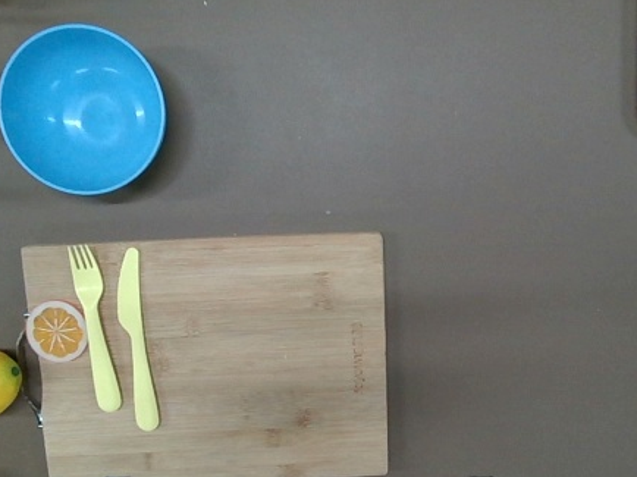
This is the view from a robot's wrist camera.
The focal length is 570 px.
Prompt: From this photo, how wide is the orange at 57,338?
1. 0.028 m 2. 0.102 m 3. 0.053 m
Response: 3. 0.053 m

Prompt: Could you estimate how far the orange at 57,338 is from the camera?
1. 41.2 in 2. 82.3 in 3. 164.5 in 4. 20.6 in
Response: 4. 20.6 in

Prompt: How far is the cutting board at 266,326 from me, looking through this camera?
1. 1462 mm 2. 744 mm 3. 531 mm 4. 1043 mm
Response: 3. 531 mm

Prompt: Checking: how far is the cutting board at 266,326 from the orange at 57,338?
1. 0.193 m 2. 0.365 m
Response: 1. 0.193 m

